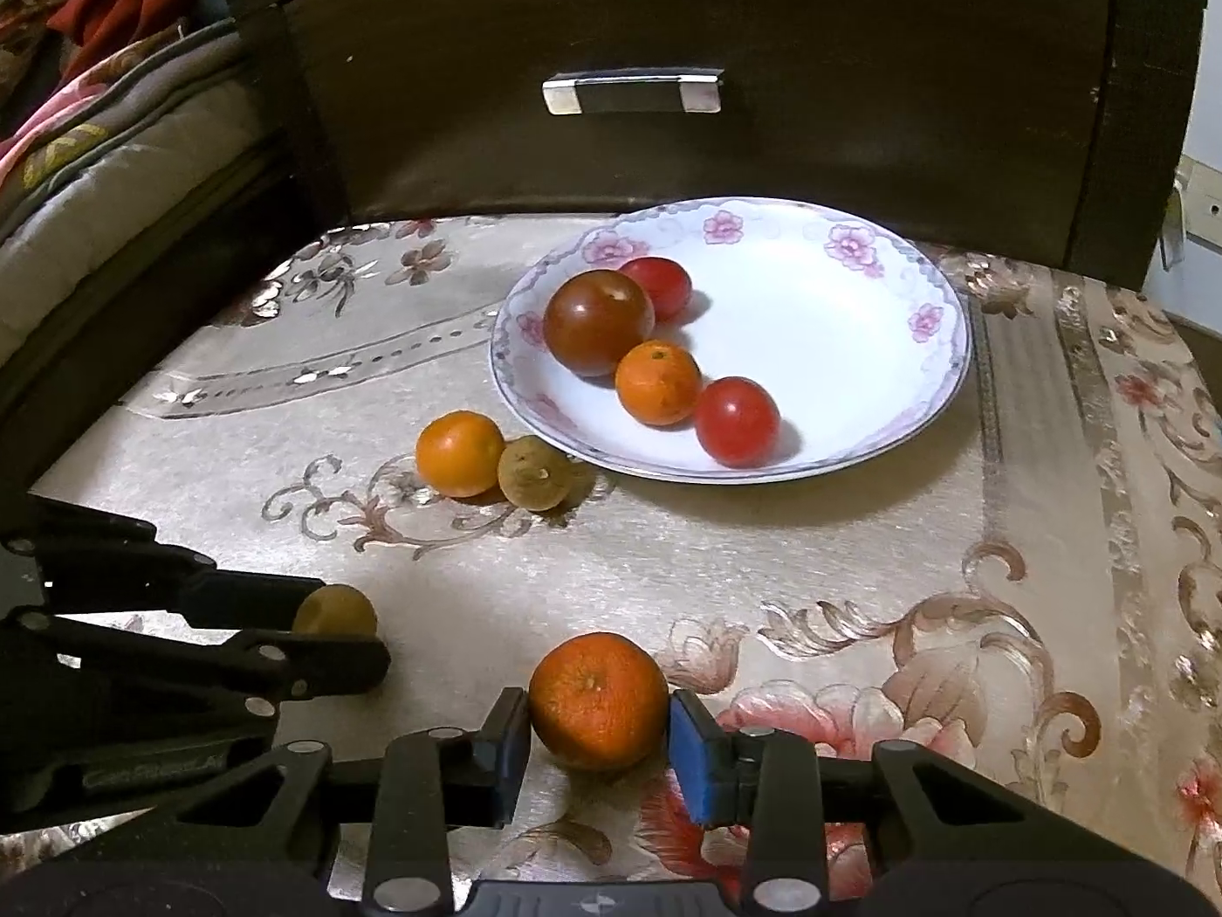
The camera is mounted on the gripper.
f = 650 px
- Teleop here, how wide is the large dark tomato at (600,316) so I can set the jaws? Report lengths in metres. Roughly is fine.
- 0.04 metres.
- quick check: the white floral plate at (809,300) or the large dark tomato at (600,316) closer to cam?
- The large dark tomato.
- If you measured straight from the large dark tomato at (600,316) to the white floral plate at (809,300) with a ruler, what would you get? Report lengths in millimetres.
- 99 millimetres.
